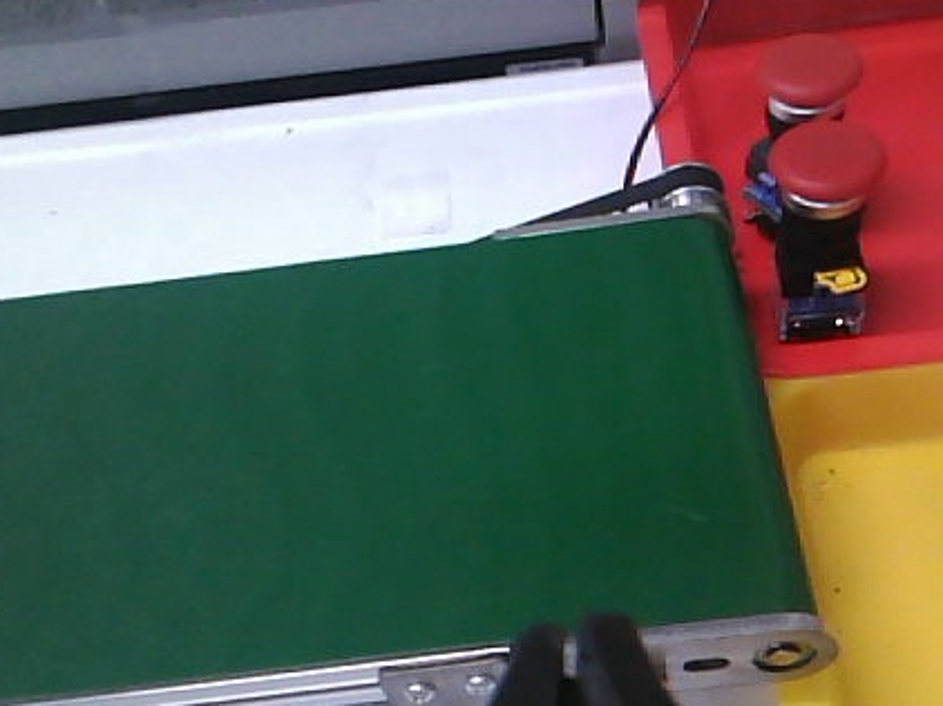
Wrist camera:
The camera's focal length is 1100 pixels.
Is the breadth of the red button near (823, 164) smaller than 20 millimetres?
no

